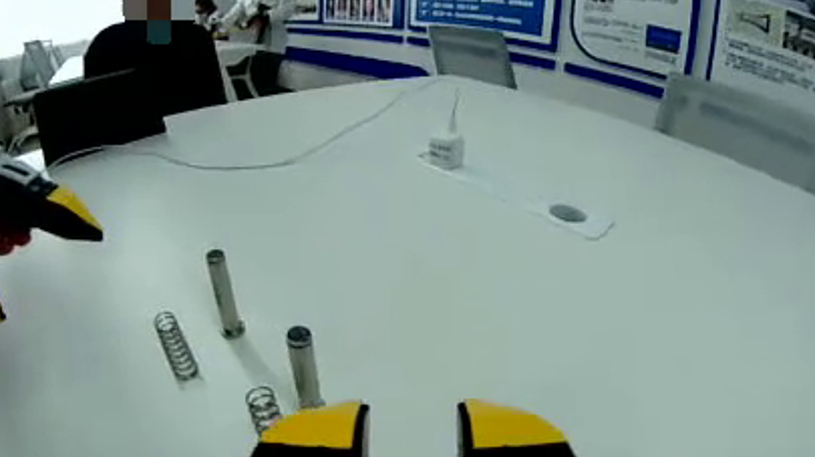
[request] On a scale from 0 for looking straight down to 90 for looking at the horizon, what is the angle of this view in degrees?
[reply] 61°
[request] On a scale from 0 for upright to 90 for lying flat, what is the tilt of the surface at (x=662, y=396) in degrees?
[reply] 90°
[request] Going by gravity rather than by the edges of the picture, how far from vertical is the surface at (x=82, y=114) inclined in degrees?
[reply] 9°
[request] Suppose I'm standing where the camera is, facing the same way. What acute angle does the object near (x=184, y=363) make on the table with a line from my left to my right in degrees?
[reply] 47°
